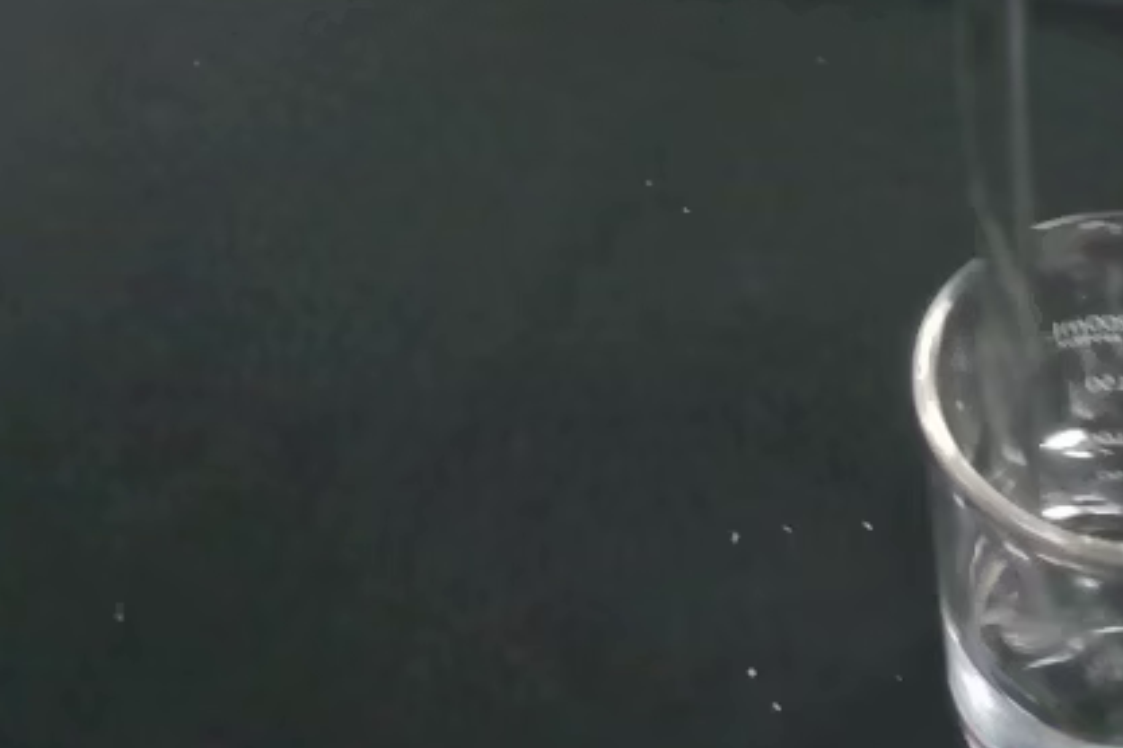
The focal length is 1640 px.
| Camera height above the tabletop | 30.0 centimetres |
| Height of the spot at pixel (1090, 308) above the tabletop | 7.7 centimetres |
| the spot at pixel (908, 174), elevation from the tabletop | 0.0 centimetres |
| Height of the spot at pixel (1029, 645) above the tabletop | 5.1 centimetres |
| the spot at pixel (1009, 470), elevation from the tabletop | 4.3 centimetres |
